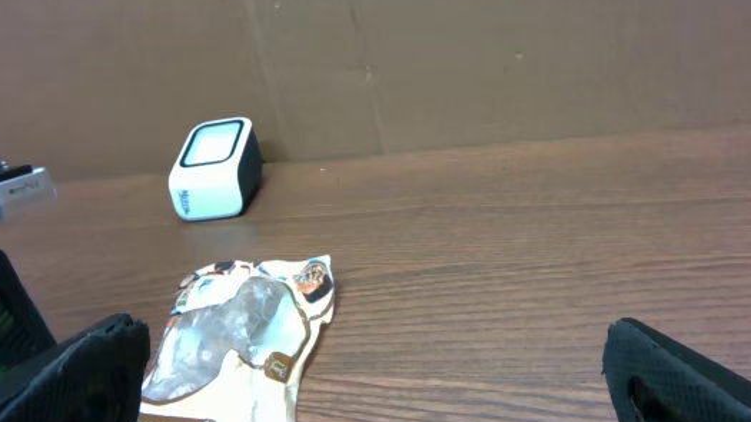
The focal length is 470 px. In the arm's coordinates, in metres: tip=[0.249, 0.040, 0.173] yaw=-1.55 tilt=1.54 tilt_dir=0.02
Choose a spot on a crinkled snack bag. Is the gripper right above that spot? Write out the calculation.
Crinkled snack bag: pixel (253, 308)
Where the gripper would land: below the picture
Error right in the picture ≈ -0.132 m
Error up in the picture ≈ 0.204 m
Picture right, in the arm's axes = (cos(yaw), sin(yaw)) = (cos(-1.55), sin(-1.55)) = (0.021, -1.000)
Picture up, in the arm's axes = (-sin(yaw), cos(yaw)) = (1.000, 0.021)
Move = error right * picture right + error up * picture up = -0.132 * (0.021, -1.000) + 0.204 * (1.000, 0.021) = (0.201, 0.136) m
New position = tip + move = (0.249, 0.040) + (0.201, 0.136) = (0.450, 0.176) m
Distance to move = sqrt(0.201^2 + 0.136^2) = 0.243 m
Lined up (within 0.02 m)? 0.243 >= 0.02, so no
